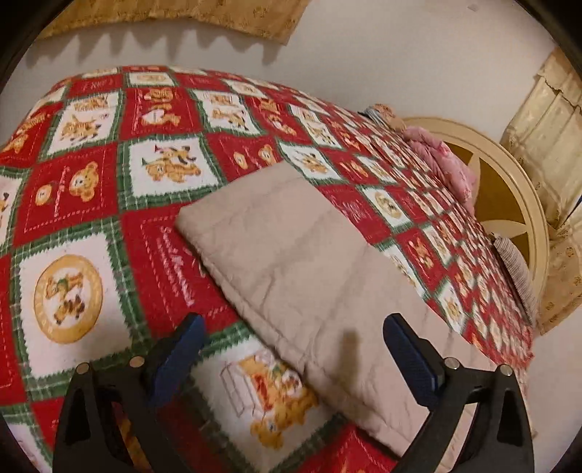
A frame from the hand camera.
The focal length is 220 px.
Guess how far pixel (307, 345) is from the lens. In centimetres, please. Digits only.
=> 11.3
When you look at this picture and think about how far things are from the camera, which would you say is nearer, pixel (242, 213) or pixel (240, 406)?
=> pixel (240, 406)
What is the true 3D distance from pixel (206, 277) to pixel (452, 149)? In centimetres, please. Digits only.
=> 165.0
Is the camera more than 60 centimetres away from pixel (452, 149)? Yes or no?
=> Yes.
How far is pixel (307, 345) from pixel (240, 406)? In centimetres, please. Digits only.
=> 4.9
